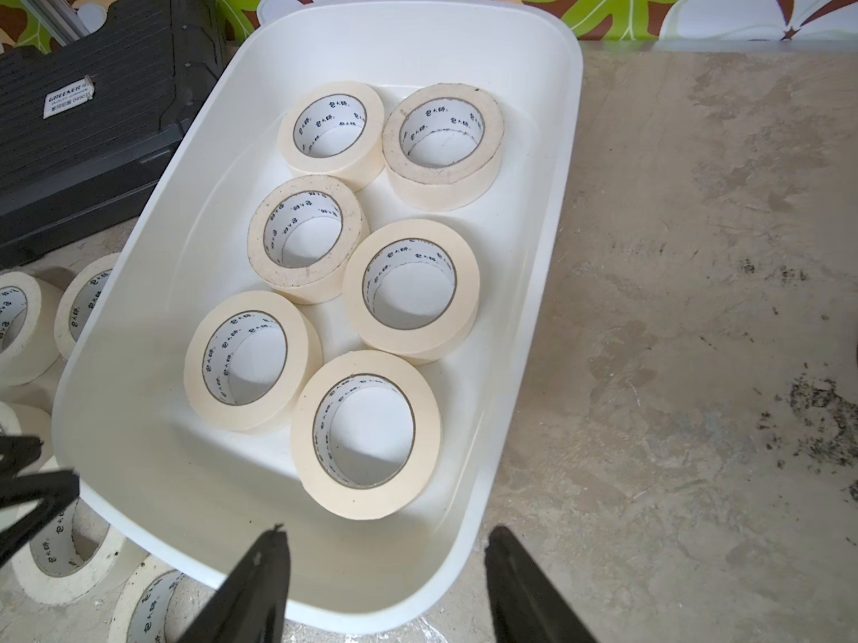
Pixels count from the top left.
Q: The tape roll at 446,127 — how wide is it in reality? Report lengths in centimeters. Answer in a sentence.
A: From the image, the width of the tape roll at 446,127 is estimated at 11.0 centimeters.
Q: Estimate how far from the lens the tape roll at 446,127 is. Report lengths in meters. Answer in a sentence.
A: The tape roll at 446,127 has a depth from the camera of 0.402 meters.
